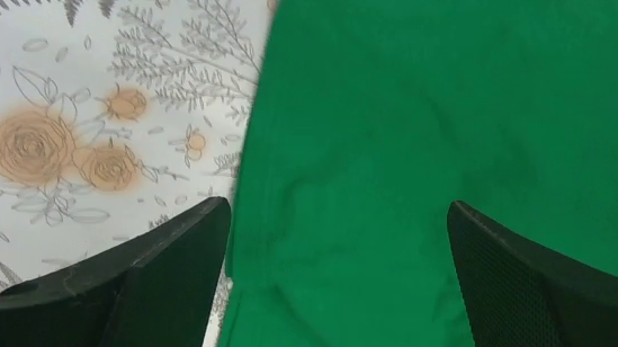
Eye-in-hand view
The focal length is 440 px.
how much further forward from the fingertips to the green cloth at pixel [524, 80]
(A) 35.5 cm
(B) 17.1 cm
B
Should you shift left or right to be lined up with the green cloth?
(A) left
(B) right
B
